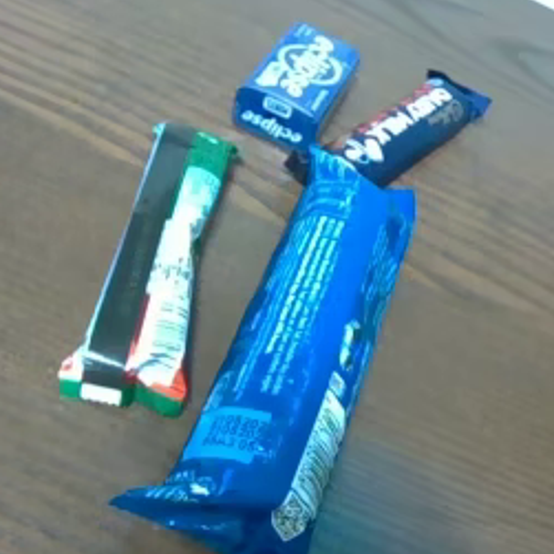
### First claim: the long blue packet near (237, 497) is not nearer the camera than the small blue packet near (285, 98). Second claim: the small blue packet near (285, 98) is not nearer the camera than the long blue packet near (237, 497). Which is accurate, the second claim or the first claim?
the second claim

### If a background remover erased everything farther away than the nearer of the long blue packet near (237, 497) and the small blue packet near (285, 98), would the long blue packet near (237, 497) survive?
yes

